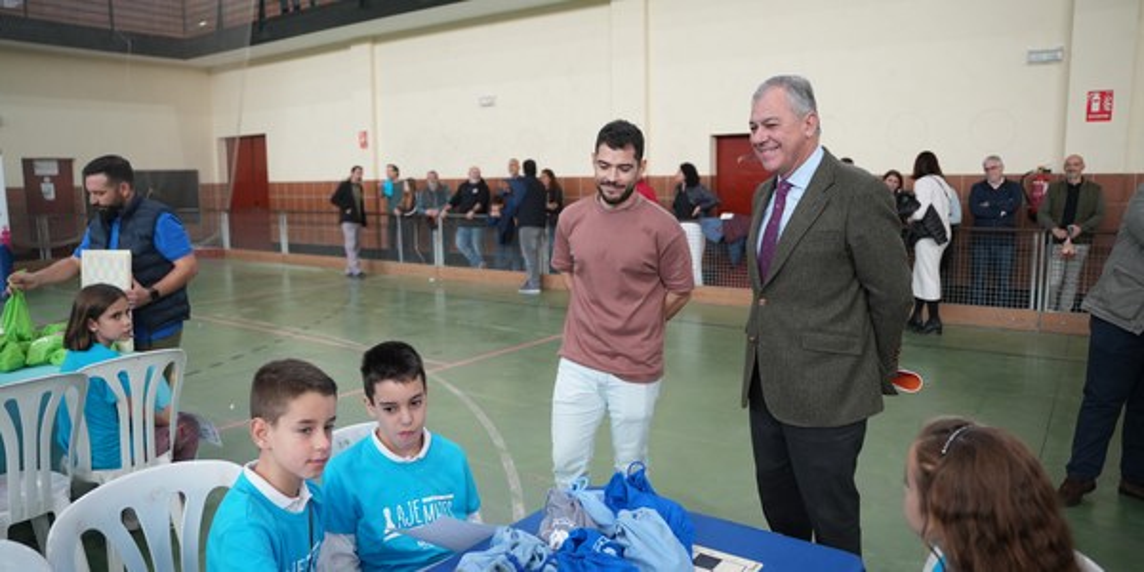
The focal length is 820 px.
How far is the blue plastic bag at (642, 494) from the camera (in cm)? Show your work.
Edge pixels: (614, 473), (690, 556)
True size ≈ 25.8 cm
Size in pixels = √((690 − 614)² + (556 − 473)²) = 113 px
Distance from the camera = focal length × true size / size in pixels = 820 × 25.8 / 113 = 187.2 cm
